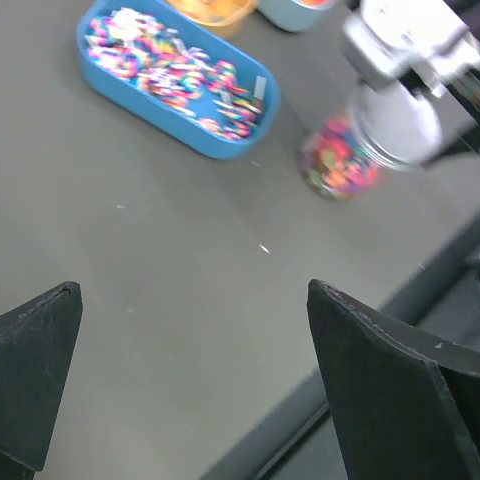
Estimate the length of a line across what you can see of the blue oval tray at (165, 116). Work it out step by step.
Physical size ≈ 19.5 cm
Opposite edges: (82, 17), (266, 132)
Size in pixels = sqrt((266 - 82)^2 + (132 - 17)^2) = 217 px
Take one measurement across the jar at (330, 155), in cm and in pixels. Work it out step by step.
Physical size ≈ 7.3 cm
Opposite edges: (315, 132), (356, 192)
Size in pixels = sqrt((356 - 315)^2 + (192 - 132)^2) = 73 px
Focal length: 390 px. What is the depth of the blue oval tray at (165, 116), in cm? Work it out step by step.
Distance = focal length * physical size / size in pixels = 390 * 19.5 / 217 = 35.0 cm
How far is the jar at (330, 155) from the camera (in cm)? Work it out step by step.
Distance = focal length * physical size / size in pixels = 390 * 7.3 / 73 = 39.0 cm
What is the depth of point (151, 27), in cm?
37.2
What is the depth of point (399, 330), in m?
0.093
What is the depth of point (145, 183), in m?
0.365
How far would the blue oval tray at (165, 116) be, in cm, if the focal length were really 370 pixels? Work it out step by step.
Distance = focal length * physical size / size in pixels = 370 * 19.5 / 217 = 33.2 cm
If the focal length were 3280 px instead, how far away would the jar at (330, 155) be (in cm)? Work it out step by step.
Distance = focal length * physical size / size in pixels = 3280 * 7.3 / 73 = 328.0 cm
